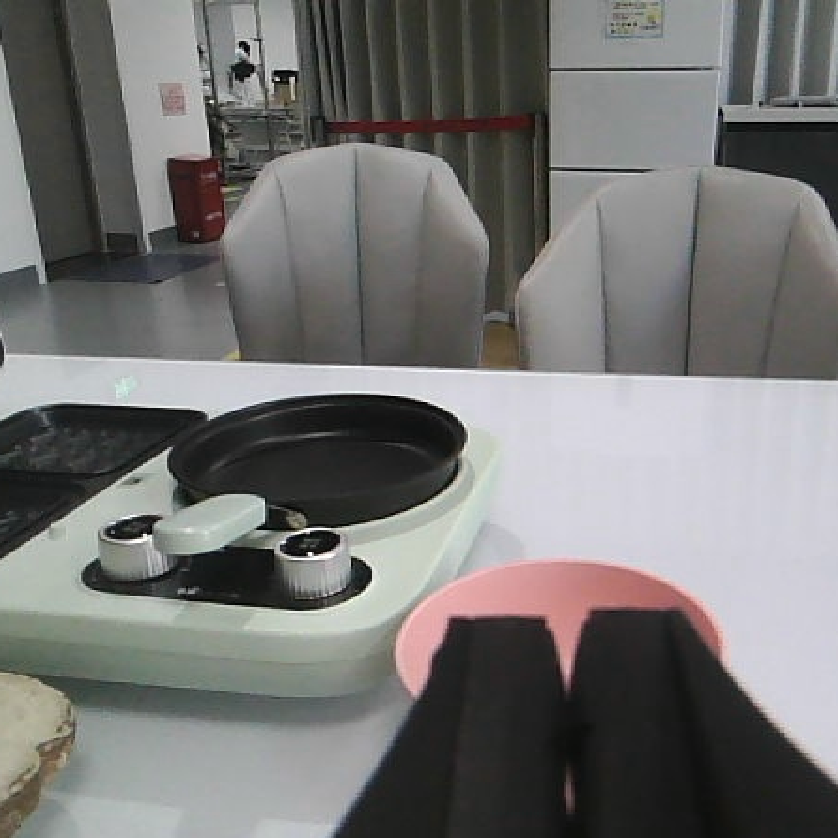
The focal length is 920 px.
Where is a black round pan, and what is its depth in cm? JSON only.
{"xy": [339, 459], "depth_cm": 56.4}
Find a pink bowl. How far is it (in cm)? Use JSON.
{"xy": [553, 590], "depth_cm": 42.8}
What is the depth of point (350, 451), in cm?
57.7
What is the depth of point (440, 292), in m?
1.76
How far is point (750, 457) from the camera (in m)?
0.71
